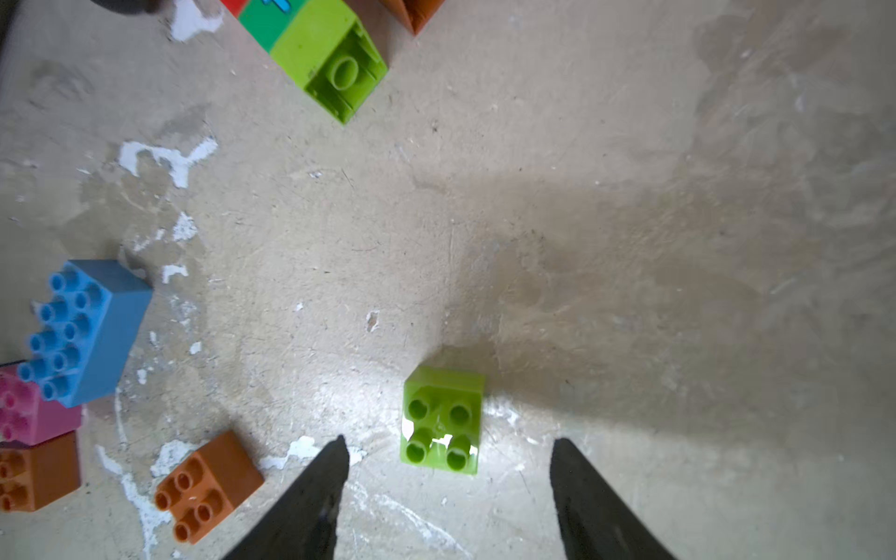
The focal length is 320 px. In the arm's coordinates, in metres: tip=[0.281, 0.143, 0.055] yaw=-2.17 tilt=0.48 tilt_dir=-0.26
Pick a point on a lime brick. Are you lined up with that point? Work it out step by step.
Lime brick: pixel (443, 393)
Going straight down, the gripper lands at: (459, 421)
Offset right in the picture ≈ -0.006 m
Offset up in the picture ≈ 0.008 m
Picture right, in the arm's axes = (cos(yaw), sin(yaw)) = (cos(-2.17), sin(-2.17)) = (-0.564, -0.826)
Picture up, in the arm's axes = (-sin(yaw), cos(yaw)) = (0.826, -0.564)
Move = offset right × picture right + offset up × picture up = -0.006 × (-0.564, -0.826) + 0.008 × (0.826, -0.564) = (0.010, 0.000) m
Goal = tip + move = (0.281, 0.143) + (0.010, 0.000) = (0.291, 0.143) m
Length of the move = √(0.010² + 0.000²) = 0.010 m
Lined up (within 0.02 m)? 0.010 < 0.02, so yes
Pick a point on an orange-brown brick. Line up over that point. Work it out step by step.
Orange-brown brick: pixel (216, 479)
Going straight down, the gripper lands at: (459, 421)
Offset right in the picture ≈ -0.114 m
Offset up in the picture ≈ -0.038 m
Picture right, in the arm's axes = (cos(yaw), sin(yaw)) = (cos(-2.17), sin(-2.17)) = (-0.564, -0.826)
Picture up, in the arm's axes = (-sin(yaw), cos(yaw)) = (0.826, -0.564)
Move = offset right × picture right + offset up × picture up = -0.114 × (-0.564, -0.826) + (-0.038) × (0.826, -0.564) = (0.033, 0.116) m
Goal = tip + move = (0.281, 0.143) + (0.033, 0.116) = (0.314, 0.259) m
Length of the move = √(0.033² + 0.116²) = 0.121 m
Lined up before the move (within 0.02 m)? 0.121 ≥ 0.02, so no
